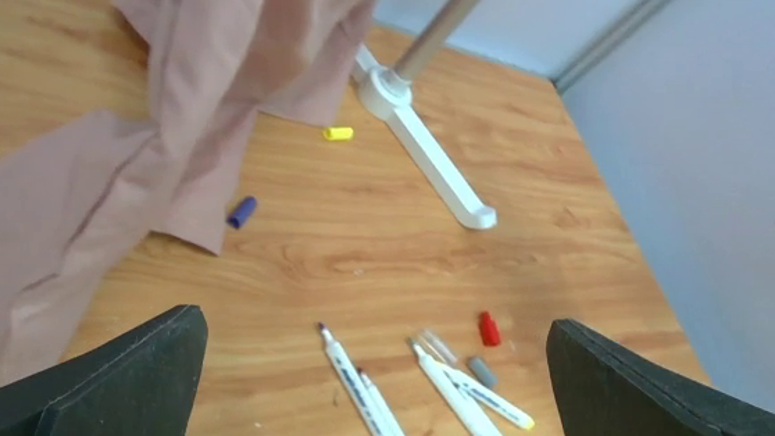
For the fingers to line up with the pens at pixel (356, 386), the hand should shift 1.6 centimeters to the left.
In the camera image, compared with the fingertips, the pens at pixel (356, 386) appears lower.
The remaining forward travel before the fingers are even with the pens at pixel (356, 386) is 12.8 centimeters.
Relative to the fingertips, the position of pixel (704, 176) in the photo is higher.
